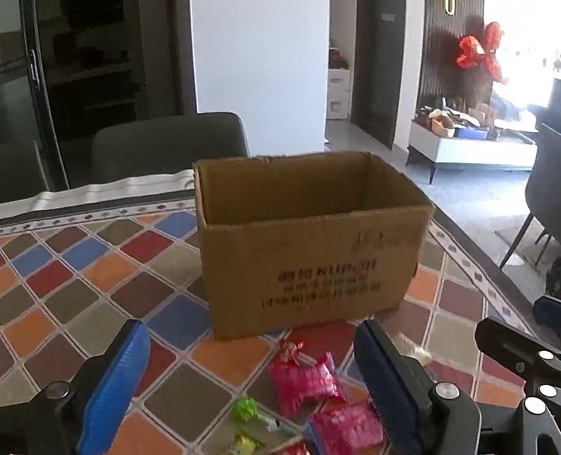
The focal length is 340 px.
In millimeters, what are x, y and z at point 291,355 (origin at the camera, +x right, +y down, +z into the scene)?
(13, 130, 324)

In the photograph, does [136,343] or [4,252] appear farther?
[4,252]

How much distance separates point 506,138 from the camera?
94.56 inches

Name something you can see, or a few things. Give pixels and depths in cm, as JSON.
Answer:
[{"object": "tablecloth", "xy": [38, 302], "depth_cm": 37.2}]

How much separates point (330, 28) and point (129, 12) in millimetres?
2992

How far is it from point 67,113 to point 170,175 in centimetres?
291.3

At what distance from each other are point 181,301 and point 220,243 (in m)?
0.165

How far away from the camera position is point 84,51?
2590mm

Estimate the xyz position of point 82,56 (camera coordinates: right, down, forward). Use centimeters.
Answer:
(-194.2, -175.8, 260.1)

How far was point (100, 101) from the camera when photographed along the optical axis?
2.751 m

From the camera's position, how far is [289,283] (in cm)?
32.0

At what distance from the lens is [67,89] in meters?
2.586

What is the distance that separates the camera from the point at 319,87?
57.03 inches

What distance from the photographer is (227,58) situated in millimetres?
1270

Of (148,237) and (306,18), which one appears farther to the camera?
(306,18)

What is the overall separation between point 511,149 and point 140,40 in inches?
115.29

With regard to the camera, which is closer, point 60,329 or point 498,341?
point 498,341

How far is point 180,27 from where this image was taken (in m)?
1.140
